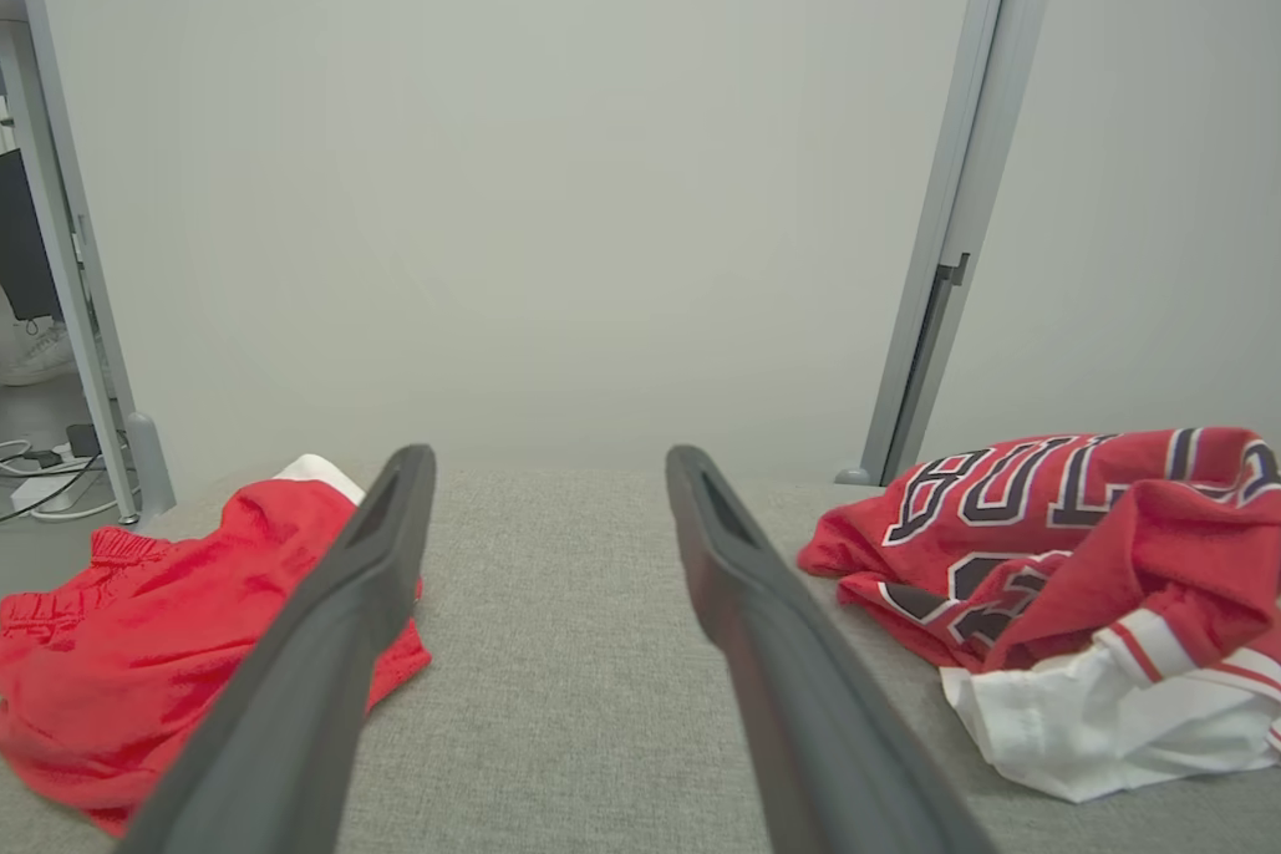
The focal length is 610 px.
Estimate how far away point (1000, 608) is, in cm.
25.9
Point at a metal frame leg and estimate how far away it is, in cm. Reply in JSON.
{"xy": [13, 39], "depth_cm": 73.7}
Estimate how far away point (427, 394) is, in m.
0.78
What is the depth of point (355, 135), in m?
0.66
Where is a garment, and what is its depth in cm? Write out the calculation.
Position in the image: (1074, 565)
Edges: (1033, 438), (1094, 797)
Size in the image = √((1094 - 1033)² + (797 - 438)²) = 364 px
Actual size ≈ 14.1 cm
Depth = focal length × actual size / size in the image = 610 × 14.1 / 364 = 23.6 cm
